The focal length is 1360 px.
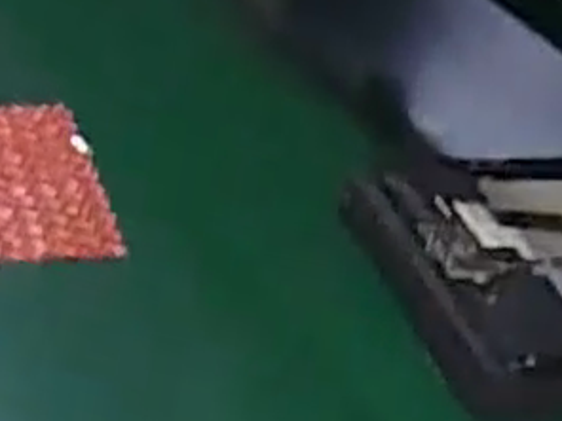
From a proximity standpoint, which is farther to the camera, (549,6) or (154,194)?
(549,6)

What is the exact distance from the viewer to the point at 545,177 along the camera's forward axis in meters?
0.65

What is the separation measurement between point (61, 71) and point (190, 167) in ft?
0.34

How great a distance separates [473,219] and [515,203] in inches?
1.55

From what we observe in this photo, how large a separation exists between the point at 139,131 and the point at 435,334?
1.197ft

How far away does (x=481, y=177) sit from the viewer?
626mm

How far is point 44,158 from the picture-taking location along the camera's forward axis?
1.952 ft

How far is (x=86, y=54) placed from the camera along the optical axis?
0.83m

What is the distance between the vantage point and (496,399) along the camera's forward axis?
20.63 inches

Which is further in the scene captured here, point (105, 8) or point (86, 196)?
point (105, 8)

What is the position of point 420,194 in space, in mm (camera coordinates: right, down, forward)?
(61, -7, 604)

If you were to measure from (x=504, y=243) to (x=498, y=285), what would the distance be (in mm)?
36

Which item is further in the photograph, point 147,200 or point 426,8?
point 426,8

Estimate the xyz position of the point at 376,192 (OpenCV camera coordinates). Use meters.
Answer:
(0.041, -0.008, 0.597)

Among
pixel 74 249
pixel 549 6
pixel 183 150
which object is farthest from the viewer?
pixel 549 6

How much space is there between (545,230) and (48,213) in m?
0.21

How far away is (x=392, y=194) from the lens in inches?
23.41

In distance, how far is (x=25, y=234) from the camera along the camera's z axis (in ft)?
1.80

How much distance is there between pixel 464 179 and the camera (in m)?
0.62

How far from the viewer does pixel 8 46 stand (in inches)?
33.20

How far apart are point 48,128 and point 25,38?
0.793ft

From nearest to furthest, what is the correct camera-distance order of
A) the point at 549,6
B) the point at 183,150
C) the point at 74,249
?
1. the point at 74,249
2. the point at 183,150
3. the point at 549,6

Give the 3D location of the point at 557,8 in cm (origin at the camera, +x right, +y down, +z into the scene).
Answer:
(19.5, -14.3, 97.7)
